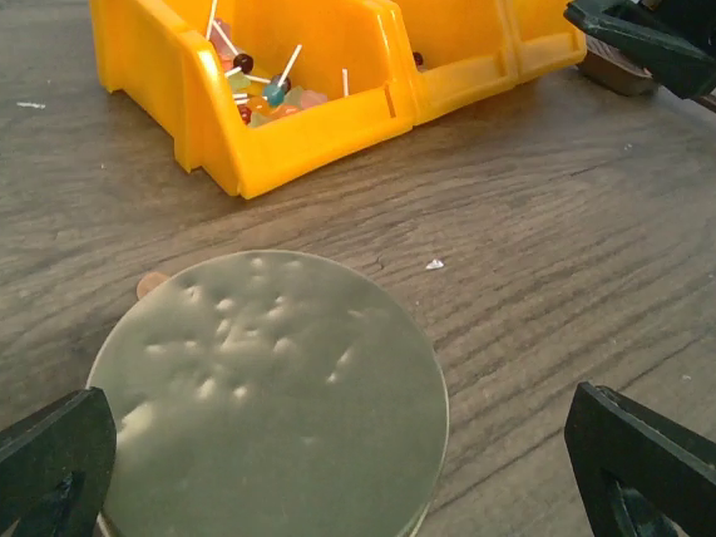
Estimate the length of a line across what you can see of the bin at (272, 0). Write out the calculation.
Actual size ≈ 18.0 cm
Edges: (102, 83), (395, 5)
Apparent size = sqrt((395 - 102)^2 + (83 - 5)^2) = 303 px
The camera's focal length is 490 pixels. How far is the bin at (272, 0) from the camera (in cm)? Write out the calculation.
Distance = focal length * actual size / apparent size = 490 * 18.0 / 303 = 29.1 cm
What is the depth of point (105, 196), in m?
0.24
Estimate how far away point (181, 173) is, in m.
0.26
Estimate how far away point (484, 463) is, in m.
0.18
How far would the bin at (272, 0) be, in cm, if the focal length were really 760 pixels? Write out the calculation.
Distance = focal length * actual size / apparent size = 760 * 18.0 / 303 = 45.1 cm
